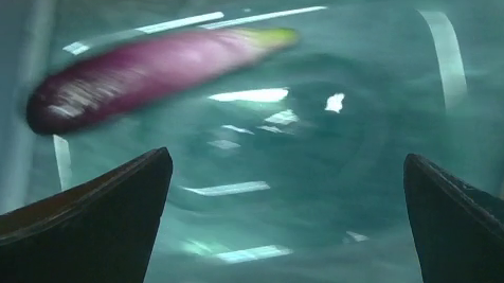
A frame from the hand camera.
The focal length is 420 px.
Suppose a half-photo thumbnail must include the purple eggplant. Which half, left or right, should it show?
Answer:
left
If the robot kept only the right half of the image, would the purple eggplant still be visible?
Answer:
no
